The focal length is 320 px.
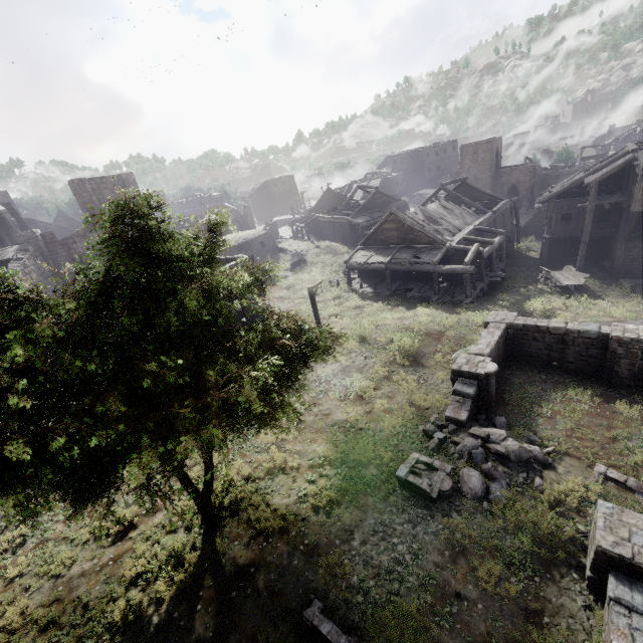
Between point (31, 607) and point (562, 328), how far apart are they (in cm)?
2141

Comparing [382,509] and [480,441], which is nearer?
[382,509]

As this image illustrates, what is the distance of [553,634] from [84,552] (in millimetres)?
12934

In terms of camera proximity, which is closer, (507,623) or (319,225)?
(507,623)

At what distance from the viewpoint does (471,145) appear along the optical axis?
164 feet

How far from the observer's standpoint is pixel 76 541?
34.2 feet

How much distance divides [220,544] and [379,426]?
7.20 metres

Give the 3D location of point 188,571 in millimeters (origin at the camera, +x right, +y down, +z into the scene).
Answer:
(-3688, 6916, 8906)

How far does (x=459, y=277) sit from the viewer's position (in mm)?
26672

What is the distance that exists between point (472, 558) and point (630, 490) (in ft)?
18.6

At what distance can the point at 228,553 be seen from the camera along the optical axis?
938 cm

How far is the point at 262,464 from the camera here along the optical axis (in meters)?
12.6

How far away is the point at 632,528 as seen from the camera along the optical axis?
7277mm

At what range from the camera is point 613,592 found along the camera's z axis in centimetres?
671

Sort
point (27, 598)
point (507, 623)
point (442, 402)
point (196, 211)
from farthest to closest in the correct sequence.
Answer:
1. point (196, 211)
2. point (442, 402)
3. point (27, 598)
4. point (507, 623)

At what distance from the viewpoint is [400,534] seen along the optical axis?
9.38m

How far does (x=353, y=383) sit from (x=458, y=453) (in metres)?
5.90

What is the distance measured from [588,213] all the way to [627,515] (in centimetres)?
2489

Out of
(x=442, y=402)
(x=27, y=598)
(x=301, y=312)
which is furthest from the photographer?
(x=301, y=312)

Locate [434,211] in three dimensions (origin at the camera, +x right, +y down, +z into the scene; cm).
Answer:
(1020, -993, 2902)

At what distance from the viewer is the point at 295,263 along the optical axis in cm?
3691

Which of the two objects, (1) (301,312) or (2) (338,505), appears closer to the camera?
(2) (338,505)

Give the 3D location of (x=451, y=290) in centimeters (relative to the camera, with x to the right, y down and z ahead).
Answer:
(981, -231, 2423)
